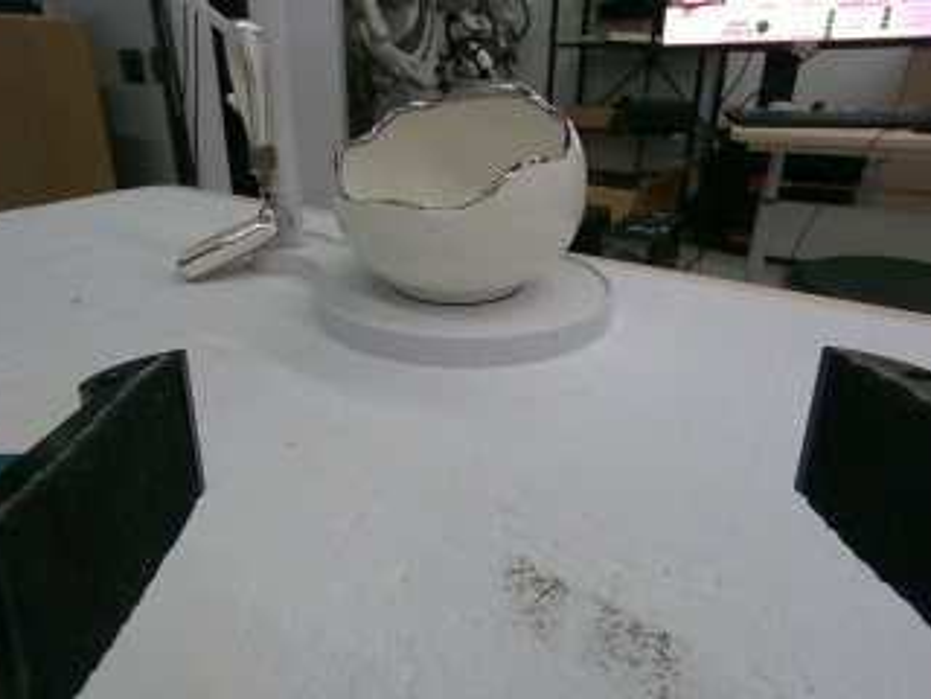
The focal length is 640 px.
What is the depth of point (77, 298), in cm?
38.4
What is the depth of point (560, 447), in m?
0.236
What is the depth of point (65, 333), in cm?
33.5
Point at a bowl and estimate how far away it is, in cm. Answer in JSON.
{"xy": [440, 240], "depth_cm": 29.3}
